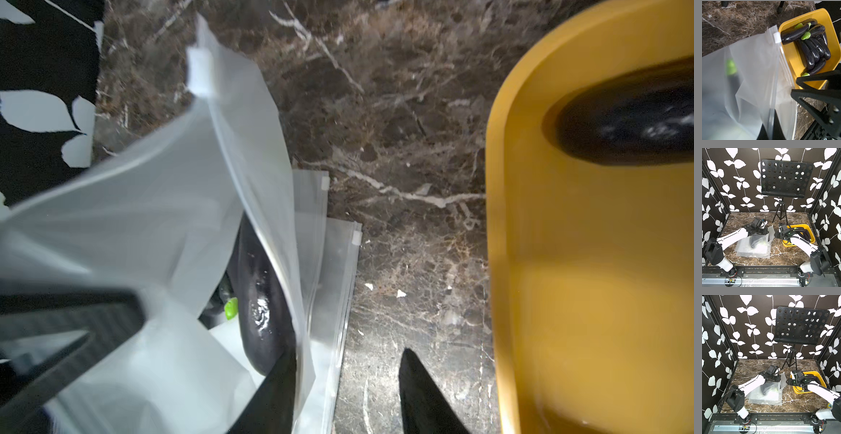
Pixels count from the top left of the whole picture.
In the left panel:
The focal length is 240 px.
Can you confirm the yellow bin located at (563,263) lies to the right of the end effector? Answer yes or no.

Yes

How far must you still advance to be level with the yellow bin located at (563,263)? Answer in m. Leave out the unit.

0.068

